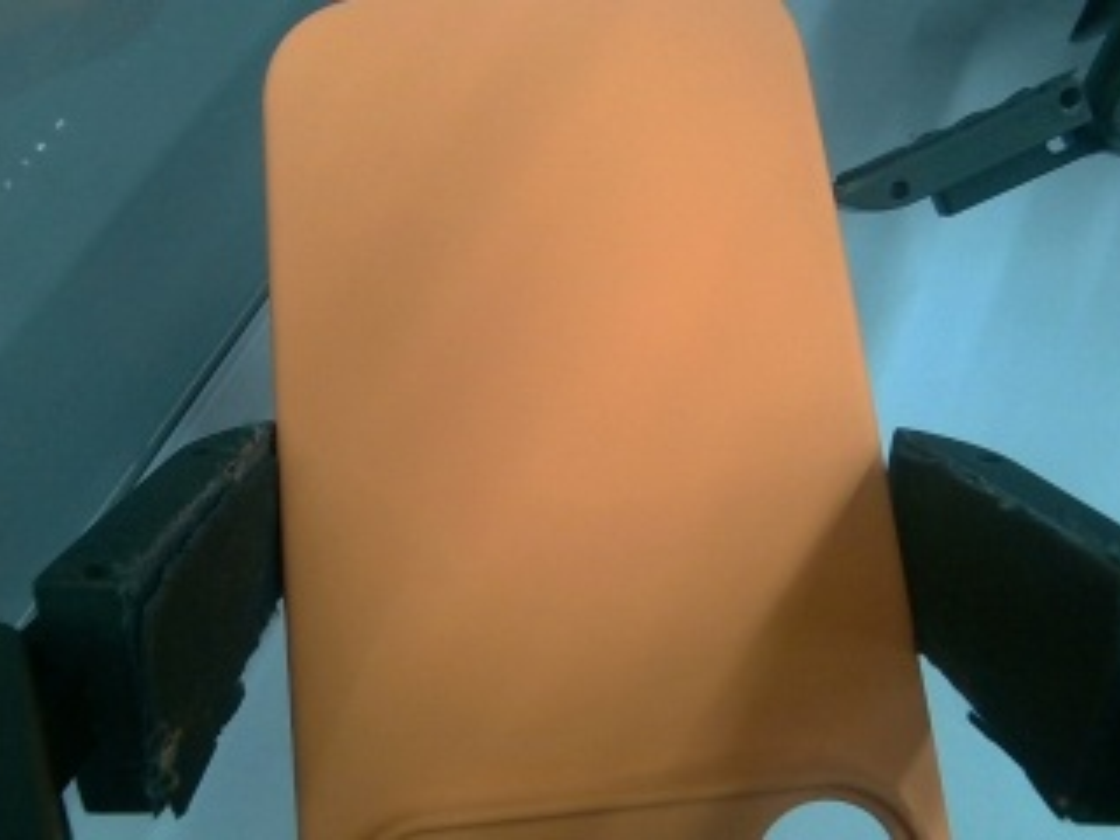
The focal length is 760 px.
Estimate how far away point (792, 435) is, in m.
0.085
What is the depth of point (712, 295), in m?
0.088
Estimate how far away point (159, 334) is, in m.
0.169
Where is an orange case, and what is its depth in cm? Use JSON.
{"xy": [603, 659], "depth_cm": 8.0}
